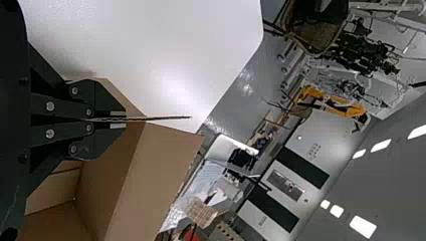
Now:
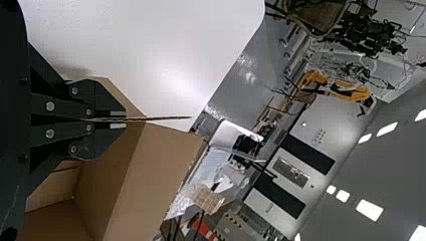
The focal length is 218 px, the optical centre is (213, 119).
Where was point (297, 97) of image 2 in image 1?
[293, 112]
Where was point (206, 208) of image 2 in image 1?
[199, 221]
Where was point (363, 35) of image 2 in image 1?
[358, 54]
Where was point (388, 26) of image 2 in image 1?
[382, 47]
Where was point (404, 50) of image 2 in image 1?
[397, 71]
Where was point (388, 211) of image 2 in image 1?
[381, 228]
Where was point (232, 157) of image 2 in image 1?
[227, 170]
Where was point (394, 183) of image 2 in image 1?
[387, 200]
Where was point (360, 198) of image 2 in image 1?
[353, 214]
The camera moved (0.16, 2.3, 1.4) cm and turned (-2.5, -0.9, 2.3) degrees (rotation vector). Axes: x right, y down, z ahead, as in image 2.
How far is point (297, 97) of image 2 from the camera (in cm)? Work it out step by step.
Same point in image 1: (293, 112)
Lens distortion: small
With the camera's turn undone = (293, 112) rotated by (2.5, 0.9, -2.3) degrees = (297, 99)
Disparity in y = 99 - 97 = 2 px, too small to triangulate
Depth ≈ 422.1 cm
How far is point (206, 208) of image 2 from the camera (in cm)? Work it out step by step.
Same point in image 1: (199, 221)
Lens distortion: small
With the camera's turn undone = (199, 221) rotated by (2.5, 0.9, -2.3) degrees = (207, 210)
Disparity in y = 210 - 208 = 2 px, too small to triangulate
Depth ≈ 125.5 cm
